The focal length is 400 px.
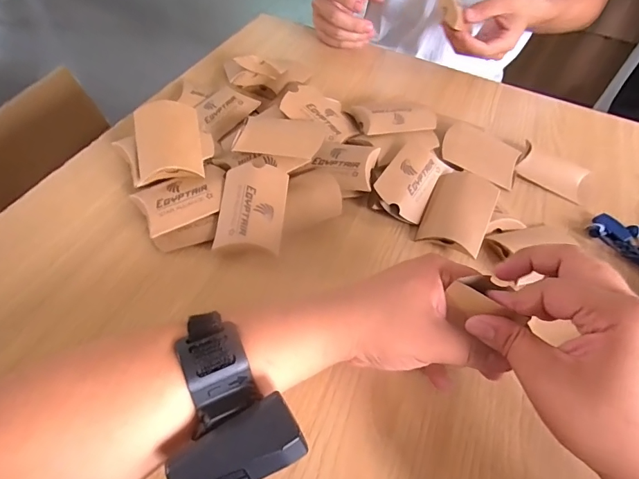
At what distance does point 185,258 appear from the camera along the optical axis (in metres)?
0.355

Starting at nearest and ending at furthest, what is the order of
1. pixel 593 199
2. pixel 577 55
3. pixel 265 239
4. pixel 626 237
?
1. pixel 265 239
2. pixel 626 237
3. pixel 593 199
4. pixel 577 55

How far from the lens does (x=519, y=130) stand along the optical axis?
499mm

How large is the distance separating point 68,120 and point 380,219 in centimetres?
82.8

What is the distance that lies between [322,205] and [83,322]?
0.215 metres

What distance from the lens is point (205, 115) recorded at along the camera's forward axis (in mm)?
455

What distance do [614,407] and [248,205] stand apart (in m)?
0.281

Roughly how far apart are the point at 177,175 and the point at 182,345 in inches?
7.48

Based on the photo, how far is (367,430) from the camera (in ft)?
0.913

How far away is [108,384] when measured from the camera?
219 millimetres

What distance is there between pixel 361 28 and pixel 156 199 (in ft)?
1.180

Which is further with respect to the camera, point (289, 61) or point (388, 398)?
point (289, 61)

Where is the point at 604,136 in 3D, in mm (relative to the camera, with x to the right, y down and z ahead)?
(355, -129, 503)

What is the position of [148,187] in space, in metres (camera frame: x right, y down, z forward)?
(-0.160, -0.048, 0.376)

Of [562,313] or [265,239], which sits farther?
[265,239]

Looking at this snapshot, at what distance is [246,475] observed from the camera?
21.1 centimetres

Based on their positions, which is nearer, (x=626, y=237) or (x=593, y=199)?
(x=626, y=237)

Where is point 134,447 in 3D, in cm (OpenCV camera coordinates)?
(-9.8, 11.1, 21.4)

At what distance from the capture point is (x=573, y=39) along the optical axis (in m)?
1.798

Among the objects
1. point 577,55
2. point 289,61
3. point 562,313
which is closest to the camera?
point 562,313

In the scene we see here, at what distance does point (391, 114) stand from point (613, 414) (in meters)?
0.341

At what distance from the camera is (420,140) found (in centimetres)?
42.8

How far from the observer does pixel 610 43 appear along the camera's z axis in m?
1.691
